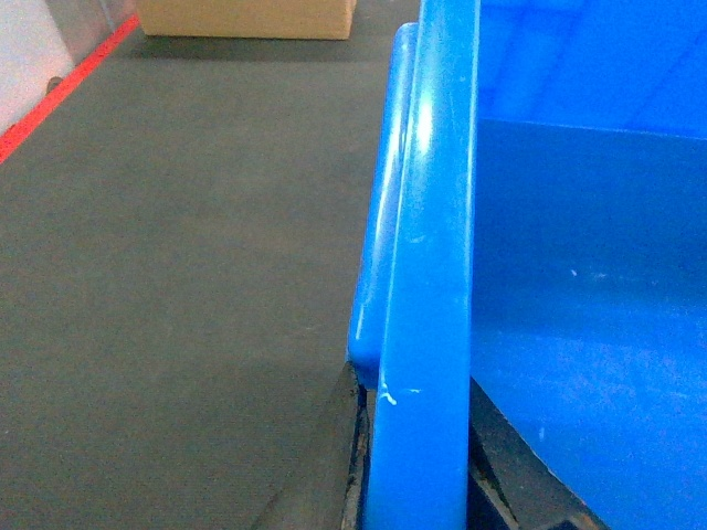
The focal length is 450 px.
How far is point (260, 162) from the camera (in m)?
0.666
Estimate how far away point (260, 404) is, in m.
0.389
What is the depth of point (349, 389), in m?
0.088
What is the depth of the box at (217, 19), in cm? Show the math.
Physical span: about 45.5 cm
Edge pixels: (140, 19), (351, 19)
Apparent span = 351 - 140 = 211 px
Distance = focal length * physical span / apparent span = 450 * 45.5 / 211 = 97.0 cm
